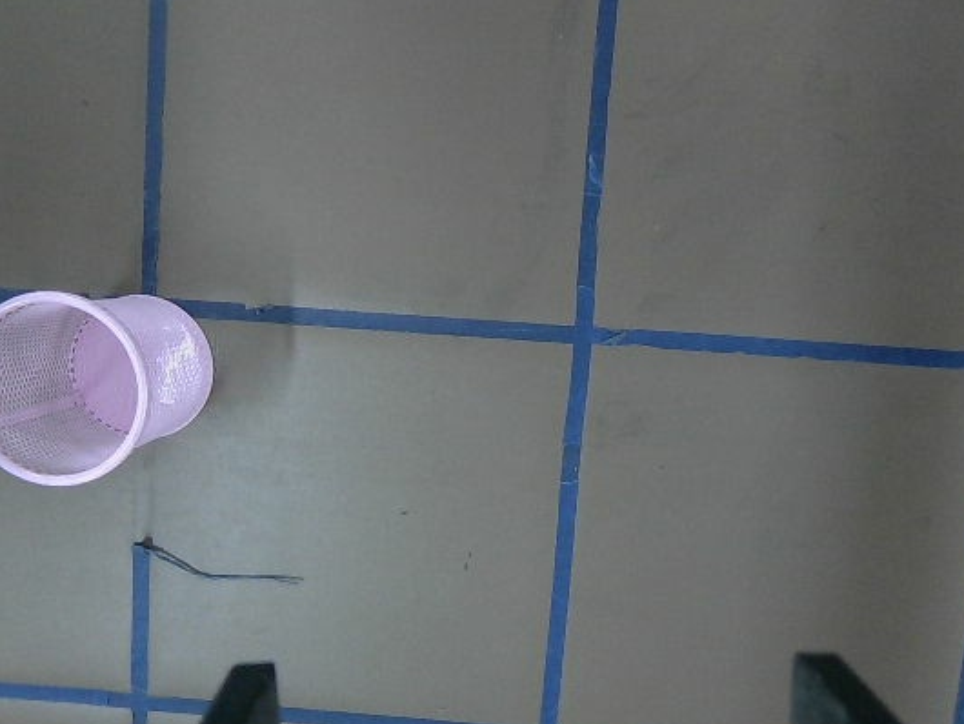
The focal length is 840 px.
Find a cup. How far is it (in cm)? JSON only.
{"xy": [79, 384], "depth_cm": 48.4}
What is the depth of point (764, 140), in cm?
45.8
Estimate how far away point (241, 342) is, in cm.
48.3
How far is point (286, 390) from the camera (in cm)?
48.5
